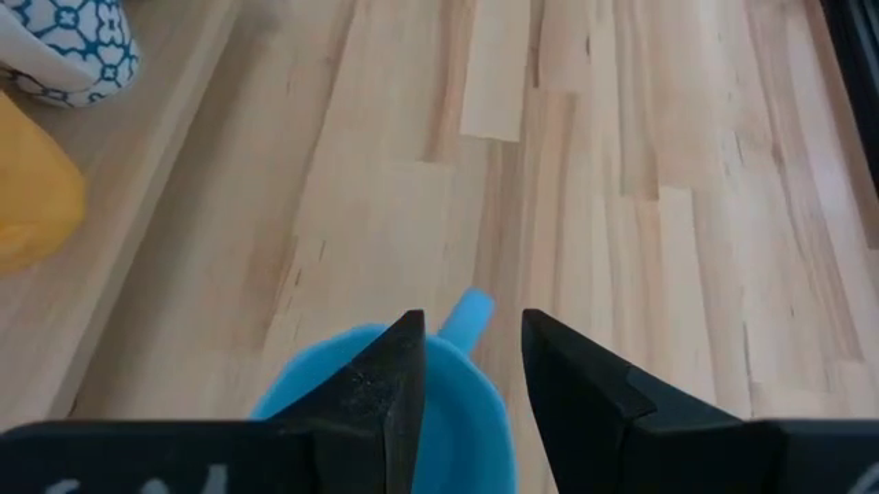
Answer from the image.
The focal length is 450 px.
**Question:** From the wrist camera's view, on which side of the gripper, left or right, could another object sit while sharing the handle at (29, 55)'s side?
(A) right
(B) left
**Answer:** (B)

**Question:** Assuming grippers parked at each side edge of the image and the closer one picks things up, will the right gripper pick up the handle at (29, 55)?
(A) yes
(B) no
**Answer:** (B)

